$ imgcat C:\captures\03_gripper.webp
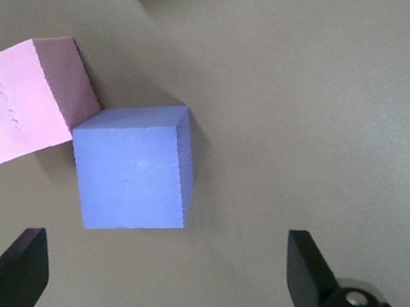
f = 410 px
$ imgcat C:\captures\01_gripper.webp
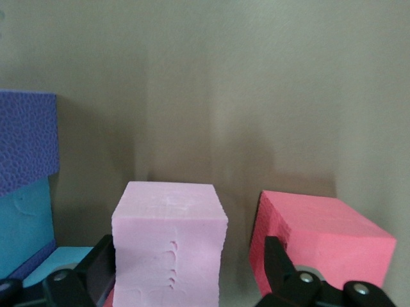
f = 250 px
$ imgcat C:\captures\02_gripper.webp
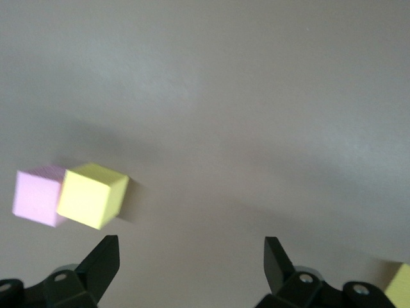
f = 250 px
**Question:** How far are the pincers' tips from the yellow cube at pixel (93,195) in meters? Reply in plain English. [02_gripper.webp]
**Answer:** From the end effector fingertips to the yellow cube at pixel (93,195) it is 0.205 meters.

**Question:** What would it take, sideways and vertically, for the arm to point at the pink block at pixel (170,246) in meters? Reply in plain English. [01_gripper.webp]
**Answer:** Aiming the tool tip at the pink block at pixel (170,246) without moving forward requires 0.009 meters left and 0.018 meters up.

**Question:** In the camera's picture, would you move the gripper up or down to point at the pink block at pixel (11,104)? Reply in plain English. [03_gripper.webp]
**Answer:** To point right at the pink block at pixel (11,104), the image-frame shift for the gripper is up.

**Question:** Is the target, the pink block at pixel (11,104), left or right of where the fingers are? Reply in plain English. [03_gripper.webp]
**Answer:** To bring the tool in line with the pink block at pixel (11,104), nudge it left.

